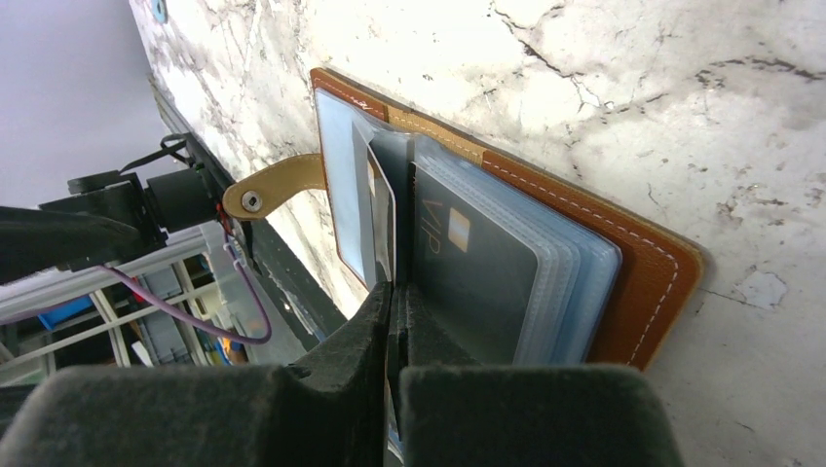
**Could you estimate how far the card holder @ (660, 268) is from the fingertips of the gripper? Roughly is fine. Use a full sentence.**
The card holder @ (660, 268) lies roughly 3 in from the fingertips.

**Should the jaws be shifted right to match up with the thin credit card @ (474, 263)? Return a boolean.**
True

